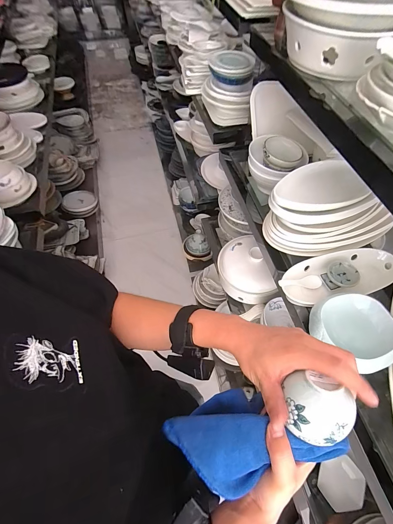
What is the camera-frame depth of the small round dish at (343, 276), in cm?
68.3
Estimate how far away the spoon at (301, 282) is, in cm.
66.3
